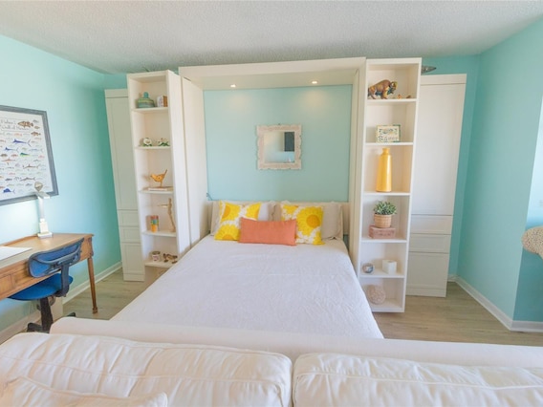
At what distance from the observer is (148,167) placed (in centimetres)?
292

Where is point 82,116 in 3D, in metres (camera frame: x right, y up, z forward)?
(-2.07, 0.96, 2.99)

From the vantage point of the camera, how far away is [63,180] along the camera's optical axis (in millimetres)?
2786

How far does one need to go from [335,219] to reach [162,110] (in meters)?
2.01

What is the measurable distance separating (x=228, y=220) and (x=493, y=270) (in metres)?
2.52

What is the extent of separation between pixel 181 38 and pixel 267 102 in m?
1.05

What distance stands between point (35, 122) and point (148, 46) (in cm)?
123

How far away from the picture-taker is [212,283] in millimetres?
1893

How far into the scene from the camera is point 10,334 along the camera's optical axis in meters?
2.29

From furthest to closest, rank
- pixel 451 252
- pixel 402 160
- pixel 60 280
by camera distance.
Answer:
1. pixel 451 252
2. pixel 402 160
3. pixel 60 280

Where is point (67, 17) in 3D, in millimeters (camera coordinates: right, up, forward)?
(-1422, 1295, 1903)

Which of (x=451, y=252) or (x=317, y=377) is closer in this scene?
(x=317, y=377)

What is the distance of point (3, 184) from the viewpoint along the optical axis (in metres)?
2.18

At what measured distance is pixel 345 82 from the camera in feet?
9.26

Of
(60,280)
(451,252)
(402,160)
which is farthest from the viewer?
(451,252)

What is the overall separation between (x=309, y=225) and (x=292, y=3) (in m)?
1.80

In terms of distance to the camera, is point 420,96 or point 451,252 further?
point 451,252

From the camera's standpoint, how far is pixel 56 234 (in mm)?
2501

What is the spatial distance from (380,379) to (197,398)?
1.67ft

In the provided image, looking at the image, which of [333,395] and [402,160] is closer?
[333,395]

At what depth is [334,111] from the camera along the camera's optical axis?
2951mm

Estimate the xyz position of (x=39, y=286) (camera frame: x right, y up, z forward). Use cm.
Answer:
(-181, -65, 213)

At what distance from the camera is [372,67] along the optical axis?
93.3 inches
